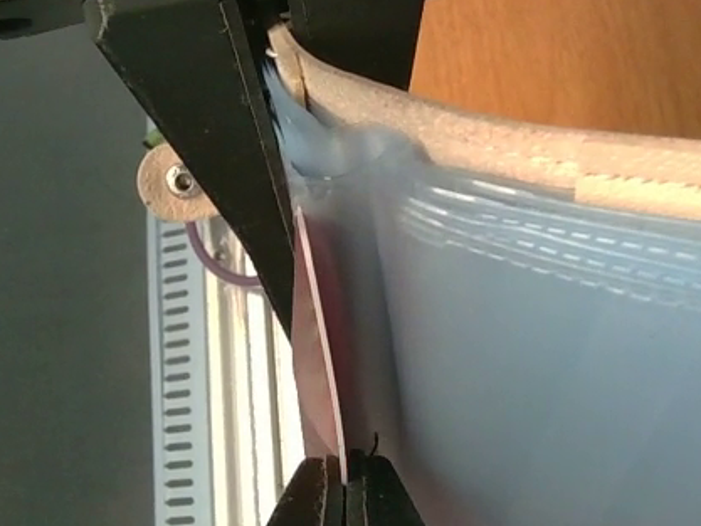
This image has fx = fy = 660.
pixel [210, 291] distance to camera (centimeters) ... 43.8
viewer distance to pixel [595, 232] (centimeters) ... 6.4
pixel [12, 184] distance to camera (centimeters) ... 50.7
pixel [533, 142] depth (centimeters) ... 6.4
